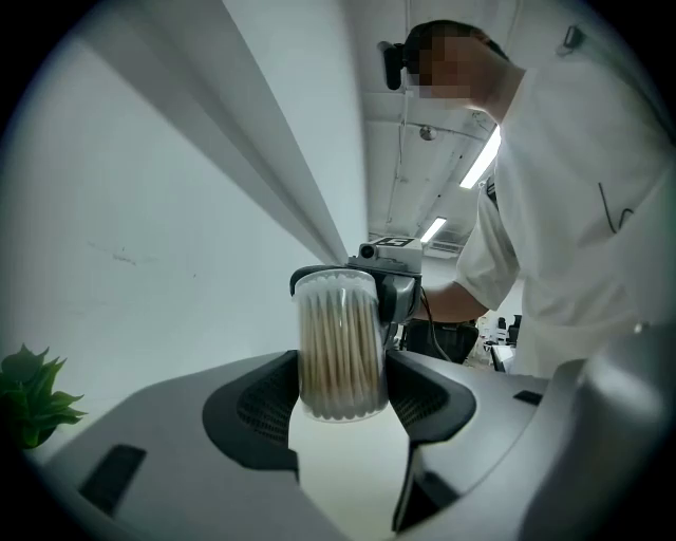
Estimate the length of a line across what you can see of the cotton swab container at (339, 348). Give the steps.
True size ≈ 5.4 cm
Opposite edges: (299, 348), (382, 342)
Size in the image = √((382 - 299)² + (348 - 342)²) = 83 px
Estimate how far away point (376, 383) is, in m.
0.090
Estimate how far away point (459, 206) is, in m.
2.823
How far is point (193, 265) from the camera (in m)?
0.319
